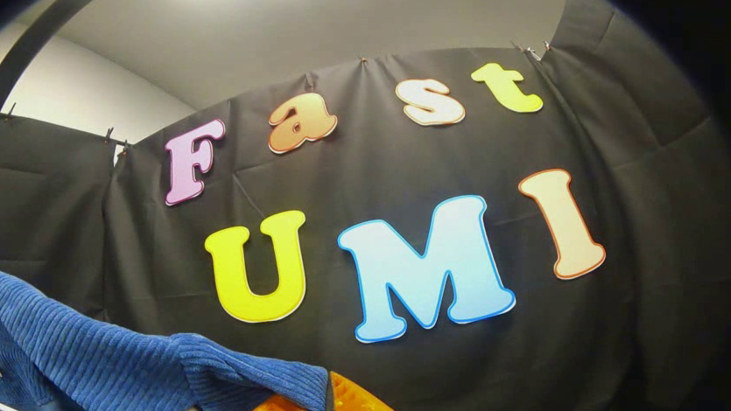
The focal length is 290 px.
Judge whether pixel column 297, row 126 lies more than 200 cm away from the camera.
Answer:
No.
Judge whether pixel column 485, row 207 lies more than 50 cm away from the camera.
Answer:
Yes.
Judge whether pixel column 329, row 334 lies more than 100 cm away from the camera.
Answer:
No.
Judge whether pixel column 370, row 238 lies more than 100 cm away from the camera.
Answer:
No.
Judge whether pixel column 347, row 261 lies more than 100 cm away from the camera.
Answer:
No.
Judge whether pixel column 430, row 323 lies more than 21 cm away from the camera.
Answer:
Yes.
